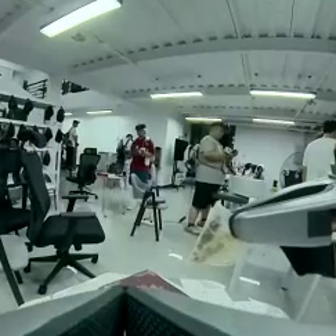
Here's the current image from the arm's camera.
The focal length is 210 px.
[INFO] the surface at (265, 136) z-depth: 524 centimetres.
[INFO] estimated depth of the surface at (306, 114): 494 centimetres.
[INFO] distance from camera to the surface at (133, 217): 327 centimetres.
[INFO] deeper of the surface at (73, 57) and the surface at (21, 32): The surface at (73, 57).
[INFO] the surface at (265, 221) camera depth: 15 centimetres.
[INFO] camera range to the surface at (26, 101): 273 centimetres.
